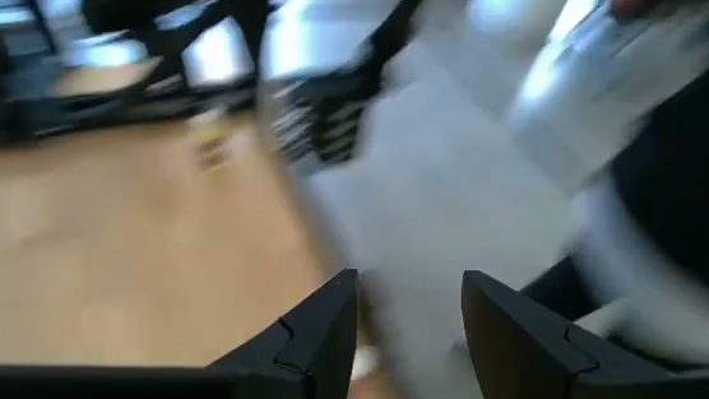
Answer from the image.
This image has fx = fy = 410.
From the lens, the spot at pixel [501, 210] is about 193 centimeters away.
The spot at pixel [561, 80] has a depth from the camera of 294 centimeters.
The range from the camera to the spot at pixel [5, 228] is 53 centimeters.
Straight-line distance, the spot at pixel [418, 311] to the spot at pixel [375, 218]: 45 centimeters.
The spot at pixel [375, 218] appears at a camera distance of 176 centimeters.
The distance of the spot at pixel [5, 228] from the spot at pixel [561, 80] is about 322 centimeters.
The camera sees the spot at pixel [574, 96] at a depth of 283 centimeters.
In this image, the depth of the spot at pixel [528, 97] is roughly 271 centimeters.
